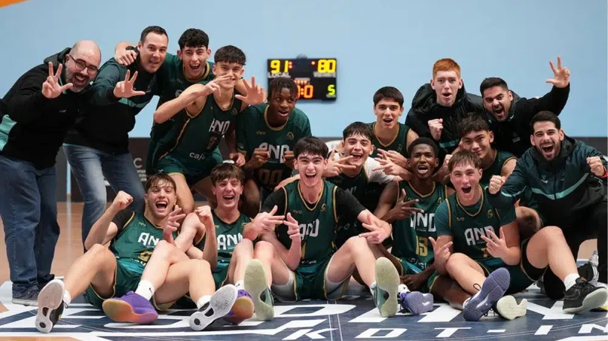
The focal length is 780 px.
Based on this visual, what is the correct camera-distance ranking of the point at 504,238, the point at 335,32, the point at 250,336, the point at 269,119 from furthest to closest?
the point at 335,32
the point at 269,119
the point at 504,238
the point at 250,336

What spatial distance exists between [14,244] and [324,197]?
2154mm

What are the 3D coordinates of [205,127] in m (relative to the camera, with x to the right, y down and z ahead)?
(-0.77, -0.34, 6.12)

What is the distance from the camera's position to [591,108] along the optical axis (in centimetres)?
1327

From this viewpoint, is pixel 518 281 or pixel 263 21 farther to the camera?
pixel 263 21

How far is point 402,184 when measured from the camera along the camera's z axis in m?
5.88

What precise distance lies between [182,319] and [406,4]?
9.47 m

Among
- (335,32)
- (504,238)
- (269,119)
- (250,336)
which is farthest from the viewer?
(335,32)

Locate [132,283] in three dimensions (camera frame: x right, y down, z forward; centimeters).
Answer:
(-109, 72, 500)

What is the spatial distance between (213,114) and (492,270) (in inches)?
95.0

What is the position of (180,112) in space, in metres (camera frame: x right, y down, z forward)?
(-0.95, -0.45, 6.08)

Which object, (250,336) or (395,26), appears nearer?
(250,336)

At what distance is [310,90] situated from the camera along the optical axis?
13.1 m

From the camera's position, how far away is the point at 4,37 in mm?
13641

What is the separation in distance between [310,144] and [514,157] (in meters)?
1.67

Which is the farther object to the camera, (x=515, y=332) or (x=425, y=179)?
(x=425, y=179)

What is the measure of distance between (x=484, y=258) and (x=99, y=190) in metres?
2.87

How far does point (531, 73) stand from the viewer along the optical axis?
43.3 feet

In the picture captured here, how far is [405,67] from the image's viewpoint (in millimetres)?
13312

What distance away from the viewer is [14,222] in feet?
17.7

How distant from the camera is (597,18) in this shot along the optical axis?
43.1ft

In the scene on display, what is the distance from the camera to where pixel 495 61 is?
13.2 m

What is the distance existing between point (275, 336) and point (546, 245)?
1.93 metres
